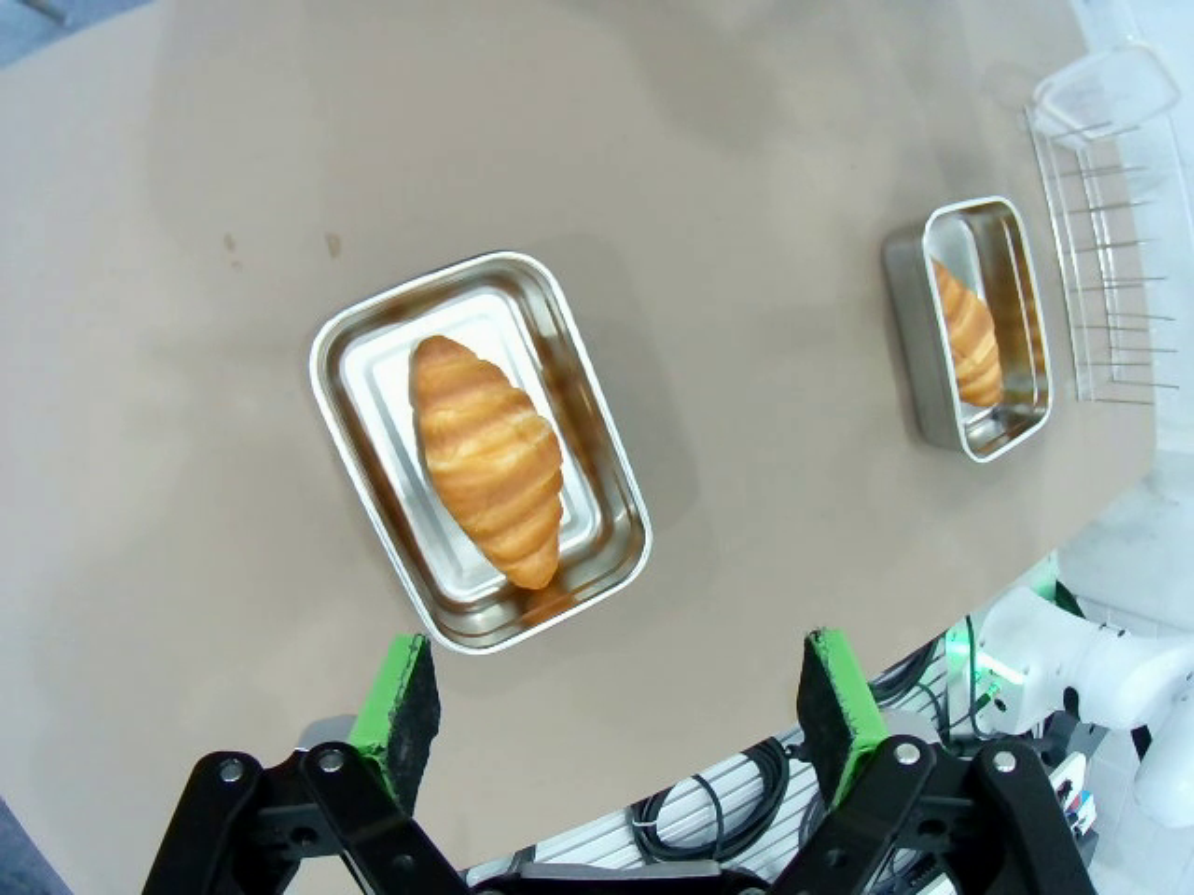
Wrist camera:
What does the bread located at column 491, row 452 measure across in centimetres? Approx. 6.5 cm.
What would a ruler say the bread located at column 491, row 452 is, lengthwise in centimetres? Approx. 12.7 cm.
